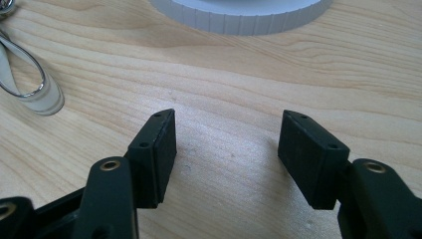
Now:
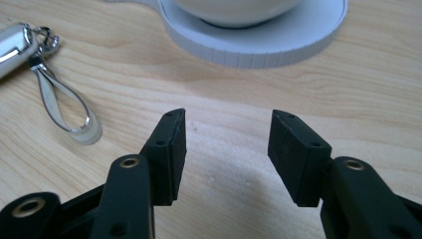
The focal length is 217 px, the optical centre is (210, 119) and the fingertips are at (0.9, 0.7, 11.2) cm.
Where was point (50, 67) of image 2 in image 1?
[5, 30]
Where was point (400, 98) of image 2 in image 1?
[400, 68]
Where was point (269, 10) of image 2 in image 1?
out of view
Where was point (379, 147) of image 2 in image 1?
[378, 119]
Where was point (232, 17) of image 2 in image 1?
out of view
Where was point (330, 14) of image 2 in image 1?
out of view
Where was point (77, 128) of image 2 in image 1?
[29, 94]
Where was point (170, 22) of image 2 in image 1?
out of view
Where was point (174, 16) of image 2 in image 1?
out of view
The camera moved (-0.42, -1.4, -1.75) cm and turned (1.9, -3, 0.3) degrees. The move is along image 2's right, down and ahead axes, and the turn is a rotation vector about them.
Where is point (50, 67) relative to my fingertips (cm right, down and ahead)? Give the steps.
Same point in image 1: (5, 30)
Lens distortion: small
Without the rotation = (5, 30) rotated by (-1.9, 3, -0.3) degrees = (27, 43)
Parallax in y = 43 - 67 = -24 px
Pixels from centre = 43 - 119 = -76 px
Depth = (focal length · move down - pixels from centre · move ahead) / parallax = (217 · (-1.4) - (-76) · (-1.75)) / (-24) = (-303.8 - 133) / (-24) = -436.8 / (-24) = 18.2 cm
Right of the camera = (x - centre x) · depth / focal length = (50 - 210) · 18.2 / 217 = -13.4 cm
Down from the camera = (y - centre y) · depth / focal length = (67 - 119) · 18.2 / 217 = -4.4 cm
Offset = (right, down, depth) - fingertips = (-13.4, -4.4, 18.2) - (0.9, 0.7, 11.2) = (-14.3, -5.1, 7.0) cm
Between the fingers? no
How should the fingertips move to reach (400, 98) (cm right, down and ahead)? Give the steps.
Same point in image 1: (400, 68)
Lens distortion: small
Without the rotation = (400, 68) rotated by (-1.9, 3, -0.3) degrees = (419, 72)
Parallax in y = 72 - 98 = -26 px
Pixels from centre = 72 - 119 = -47 px
Depth = (focal length · move down - pixels from centre · move ahead) / parallax = (217 · (-1.4) - (-47) · (-1.75)) / (-26) = (-303.8 - 82.25) / (-26) = -386.05 / (-26) = 14.8 cm
Right of the camera ≈ 13.1 cm
Down from the camera ≈ -1.5 cm
Offset = (right, down, depth) - fingertips = (13.1, -1.5, 14.8) - (0.9, 0.7, 11.2) = (12.2, -2.2, 3.6) cm
Between the fingers? no
